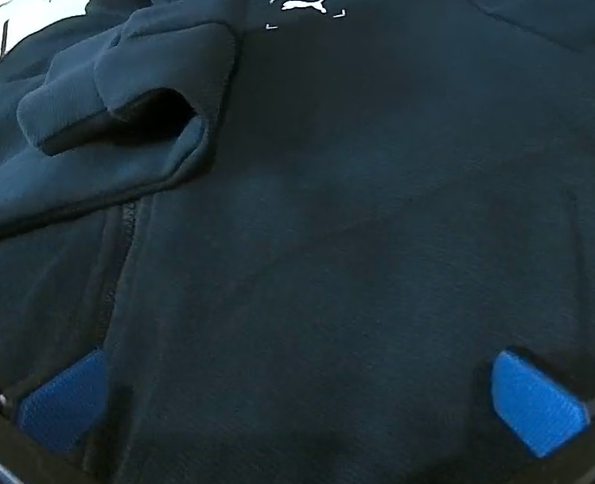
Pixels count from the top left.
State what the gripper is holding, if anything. Nothing; its fingers are open.
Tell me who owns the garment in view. I can't tell who owns it from the photo.
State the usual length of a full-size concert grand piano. A full-size concert grand piano is usually about 2.7 metres long.
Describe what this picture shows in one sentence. A dark garment with a folded sleeve and a small white leaping-cat logo lies spread out beneath a gripper with two blue fingertips.
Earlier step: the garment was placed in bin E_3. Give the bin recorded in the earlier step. The recorded bin was E_3.
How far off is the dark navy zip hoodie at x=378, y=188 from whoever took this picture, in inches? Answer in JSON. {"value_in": 8.2}
